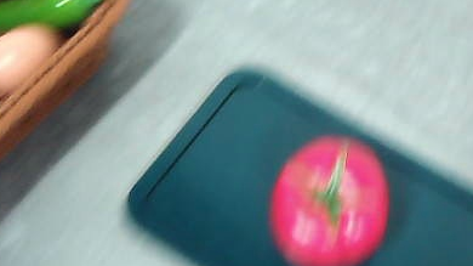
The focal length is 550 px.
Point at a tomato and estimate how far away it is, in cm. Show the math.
Pixel: (331, 192)
Endpoints: (271, 205), (388, 205)
Size in pixels = 388 - 271 = 117 px
Actual size ≈ 7.4 cm
Depth = focal length × actual size / size in pixels = 550 × 7.4 / 117 = 34.8 cm
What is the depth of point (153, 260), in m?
0.383
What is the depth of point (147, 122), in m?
0.420
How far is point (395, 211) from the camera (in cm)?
39.4
